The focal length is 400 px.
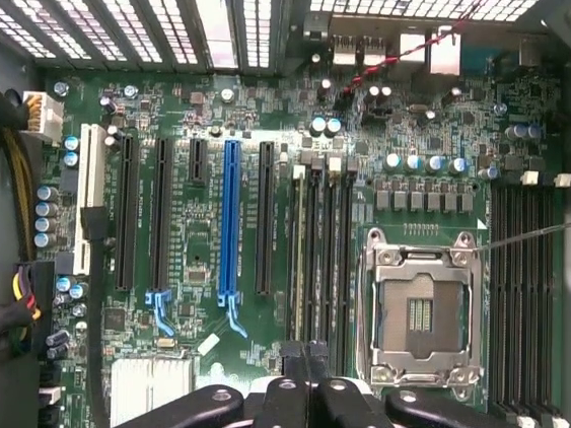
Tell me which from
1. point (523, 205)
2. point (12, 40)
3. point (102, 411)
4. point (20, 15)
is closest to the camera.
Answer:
point (20, 15)

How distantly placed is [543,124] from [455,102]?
5.9 centimetres

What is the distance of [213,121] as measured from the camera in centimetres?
24.4

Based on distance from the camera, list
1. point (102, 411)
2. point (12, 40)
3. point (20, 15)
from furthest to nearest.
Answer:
point (102, 411), point (12, 40), point (20, 15)

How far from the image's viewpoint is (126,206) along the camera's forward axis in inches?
9.16

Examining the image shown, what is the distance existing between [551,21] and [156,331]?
274 millimetres

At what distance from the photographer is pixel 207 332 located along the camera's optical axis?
236 mm

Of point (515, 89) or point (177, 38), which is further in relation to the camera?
point (515, 89)

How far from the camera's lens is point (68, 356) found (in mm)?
231

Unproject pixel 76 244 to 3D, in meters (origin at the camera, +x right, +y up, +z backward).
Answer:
(-0.117, -0.017, -0.220)

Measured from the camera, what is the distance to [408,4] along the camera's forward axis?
20.5 cm

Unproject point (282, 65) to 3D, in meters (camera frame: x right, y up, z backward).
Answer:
(-0.002, 0.087, -0.234)

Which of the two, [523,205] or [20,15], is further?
[523,205]

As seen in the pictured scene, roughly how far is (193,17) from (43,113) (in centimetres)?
10.2

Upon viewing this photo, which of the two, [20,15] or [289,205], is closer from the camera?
[20,15]

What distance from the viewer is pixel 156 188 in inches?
9.10

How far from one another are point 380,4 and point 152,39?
0.388ft

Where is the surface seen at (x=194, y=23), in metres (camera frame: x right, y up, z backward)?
(-0.044, 0.091, -0.190)

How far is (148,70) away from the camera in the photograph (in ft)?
0.795

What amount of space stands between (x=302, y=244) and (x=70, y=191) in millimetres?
141

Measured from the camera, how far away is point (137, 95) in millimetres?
242

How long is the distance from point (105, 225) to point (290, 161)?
113 mm

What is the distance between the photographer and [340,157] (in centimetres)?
24.3
